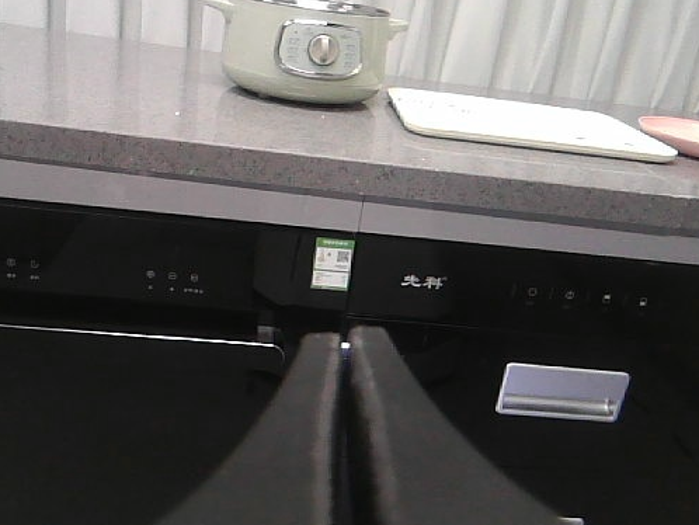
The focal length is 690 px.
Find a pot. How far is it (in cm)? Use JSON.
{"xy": [296, 48], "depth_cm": 91.8}
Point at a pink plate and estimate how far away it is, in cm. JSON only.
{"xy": [696, 139], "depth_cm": 105.9}
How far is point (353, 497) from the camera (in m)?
0.113
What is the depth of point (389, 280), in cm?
82.4
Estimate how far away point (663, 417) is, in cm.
92.0
